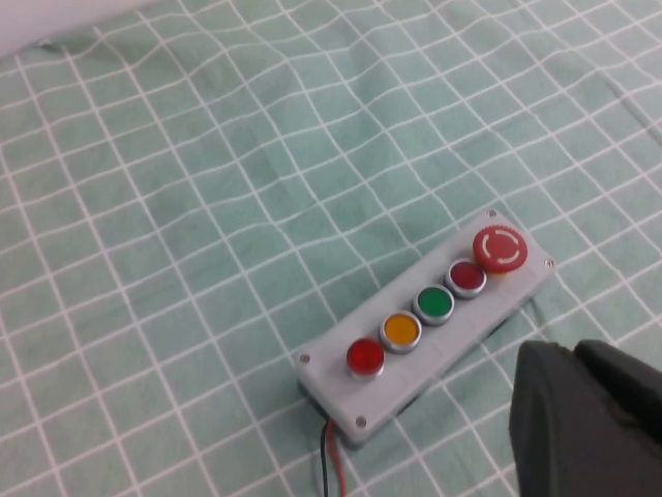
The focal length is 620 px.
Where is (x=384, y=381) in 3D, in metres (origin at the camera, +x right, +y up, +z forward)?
(0.040, -0.084, 0.423)

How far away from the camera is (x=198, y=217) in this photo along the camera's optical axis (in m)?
0.555

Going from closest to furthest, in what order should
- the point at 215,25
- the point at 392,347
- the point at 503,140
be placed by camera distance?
the point at 392,347
the point at 503,140
the point at 215,25

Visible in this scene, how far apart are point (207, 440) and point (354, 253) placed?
0.193 meters

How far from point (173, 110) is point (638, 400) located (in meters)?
0.578

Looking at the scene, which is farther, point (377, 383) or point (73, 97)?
point (73, 97)

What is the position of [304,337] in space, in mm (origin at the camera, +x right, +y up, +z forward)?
(-16, -65, 505)

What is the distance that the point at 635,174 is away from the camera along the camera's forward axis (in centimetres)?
57.7

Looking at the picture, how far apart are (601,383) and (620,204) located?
51.8cm

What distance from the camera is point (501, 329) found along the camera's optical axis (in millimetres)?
507

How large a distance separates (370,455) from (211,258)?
0.208m

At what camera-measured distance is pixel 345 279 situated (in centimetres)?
52.7

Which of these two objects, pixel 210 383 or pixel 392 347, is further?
pixel 210 383

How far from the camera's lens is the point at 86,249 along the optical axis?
1.781ft

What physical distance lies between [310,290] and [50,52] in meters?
0.382

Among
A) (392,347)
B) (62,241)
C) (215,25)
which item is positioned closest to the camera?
(392,347)

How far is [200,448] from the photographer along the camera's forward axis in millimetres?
467

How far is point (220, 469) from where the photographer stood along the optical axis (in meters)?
0.461

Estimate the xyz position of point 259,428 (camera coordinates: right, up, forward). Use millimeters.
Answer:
(-49, -129, 474)

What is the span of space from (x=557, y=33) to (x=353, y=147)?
26.2cm

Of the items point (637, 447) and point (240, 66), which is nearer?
point (637, 447)

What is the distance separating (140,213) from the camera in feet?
1.833

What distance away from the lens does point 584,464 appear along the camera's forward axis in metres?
0.077
